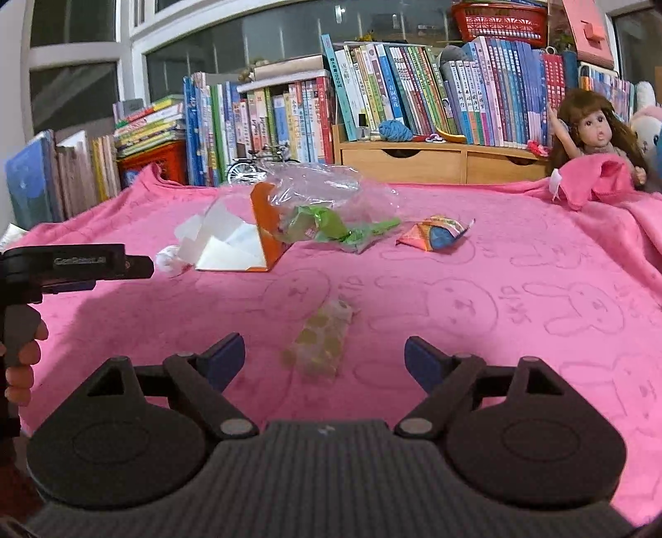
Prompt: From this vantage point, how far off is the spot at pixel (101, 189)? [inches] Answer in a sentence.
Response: Looking through the camera, the spot at pixel (101, 189) is about 23.9 inches away.

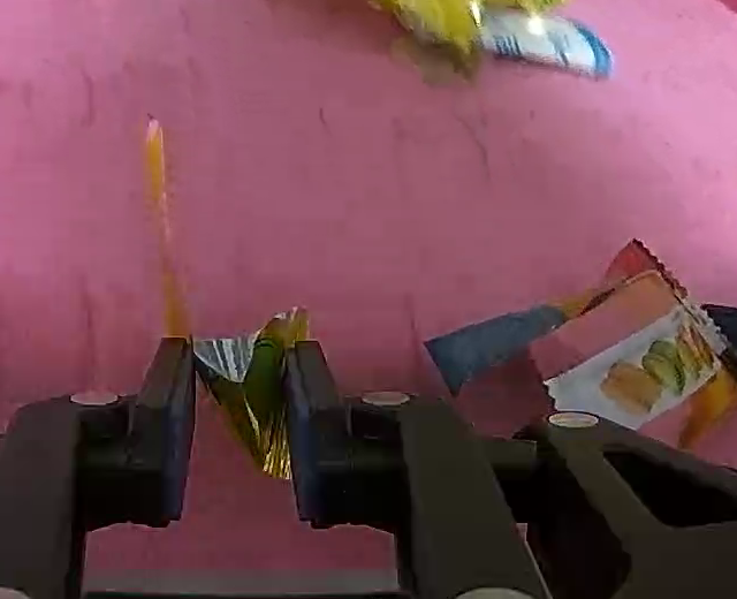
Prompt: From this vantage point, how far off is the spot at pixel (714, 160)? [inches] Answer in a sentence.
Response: Looking through the camera, the spot at pixel (714, 160) is about 14.0 inches away.

